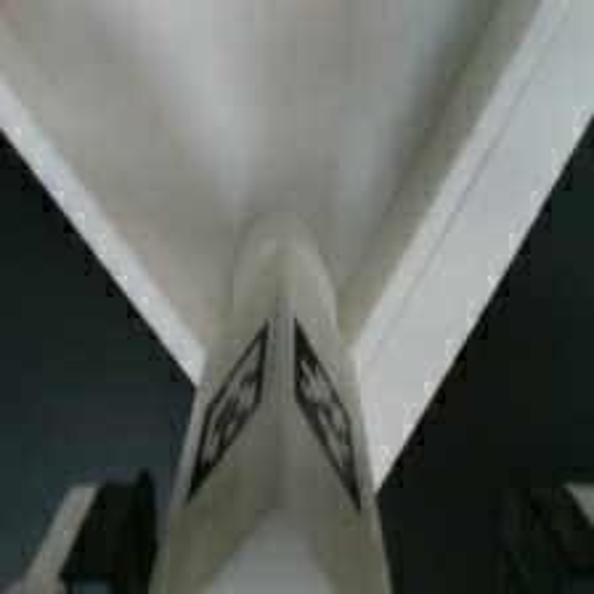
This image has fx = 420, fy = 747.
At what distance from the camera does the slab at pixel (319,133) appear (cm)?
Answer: ~14.7 cm
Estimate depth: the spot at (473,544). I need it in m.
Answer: ~0.185 m
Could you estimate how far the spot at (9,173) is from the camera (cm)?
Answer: ~13.9 cm
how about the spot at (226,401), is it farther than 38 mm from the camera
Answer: Yes
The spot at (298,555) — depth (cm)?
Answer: ~5.6 cm
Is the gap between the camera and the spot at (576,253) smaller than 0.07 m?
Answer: No
